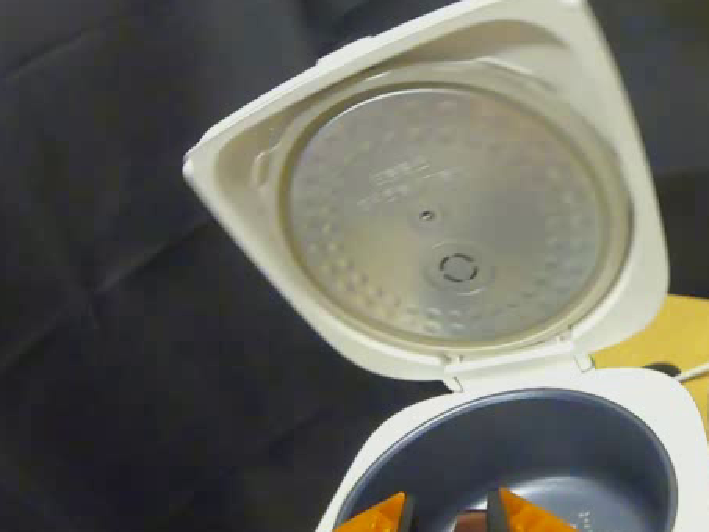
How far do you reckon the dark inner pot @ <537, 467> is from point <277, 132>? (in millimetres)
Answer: 264 millimetres
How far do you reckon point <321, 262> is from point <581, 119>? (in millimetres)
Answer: 167 millimetres
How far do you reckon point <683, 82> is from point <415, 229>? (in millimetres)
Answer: 373 millimetres
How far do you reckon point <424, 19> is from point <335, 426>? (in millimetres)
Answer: 1093 millimetres
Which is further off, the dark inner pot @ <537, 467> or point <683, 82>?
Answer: Point <683, 82>
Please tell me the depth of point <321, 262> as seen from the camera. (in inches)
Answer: 11.5 inches
